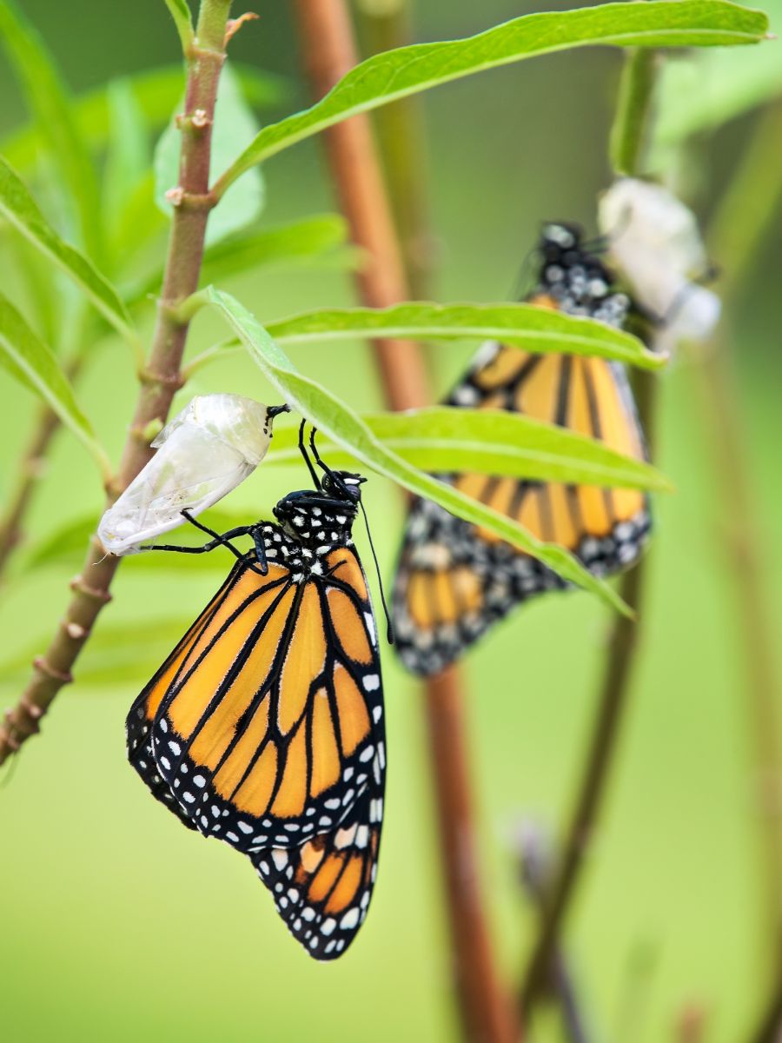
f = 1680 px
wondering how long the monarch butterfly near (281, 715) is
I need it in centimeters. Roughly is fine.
I'd put the monarch butterfly near (281, 715) at 7 cm.

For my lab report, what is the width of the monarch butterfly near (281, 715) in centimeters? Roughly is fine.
Probably around 3 cm.

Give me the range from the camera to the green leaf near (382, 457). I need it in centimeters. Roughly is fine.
It's about 17 cm away.

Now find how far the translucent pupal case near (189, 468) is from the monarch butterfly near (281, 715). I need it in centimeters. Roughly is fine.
Close to 6 cm.

